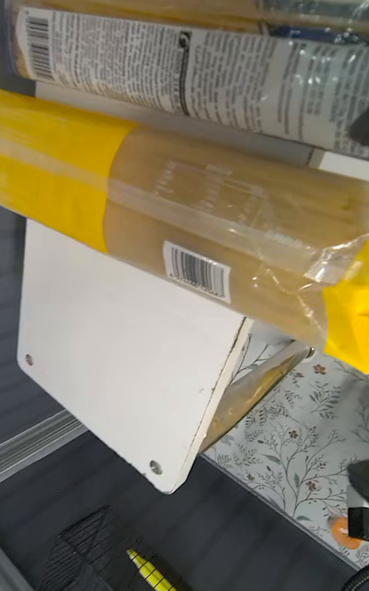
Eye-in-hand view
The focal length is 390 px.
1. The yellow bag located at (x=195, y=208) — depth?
19.2 centimetres.
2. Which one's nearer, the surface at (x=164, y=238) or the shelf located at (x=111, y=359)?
The surface at (x=164, y=238).
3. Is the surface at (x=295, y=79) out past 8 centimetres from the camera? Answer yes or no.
Yes.
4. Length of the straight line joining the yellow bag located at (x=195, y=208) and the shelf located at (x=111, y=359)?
15.8 centimetres.
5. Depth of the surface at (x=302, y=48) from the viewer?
15.3 centimetres.
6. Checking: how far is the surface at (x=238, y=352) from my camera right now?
25.0 centimetres.
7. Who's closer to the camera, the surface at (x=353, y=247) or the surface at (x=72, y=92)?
The surface at (x=353, y=247).
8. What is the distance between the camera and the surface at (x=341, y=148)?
16.7 centimetres.
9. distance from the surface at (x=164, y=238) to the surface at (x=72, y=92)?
13.3 centimetres.
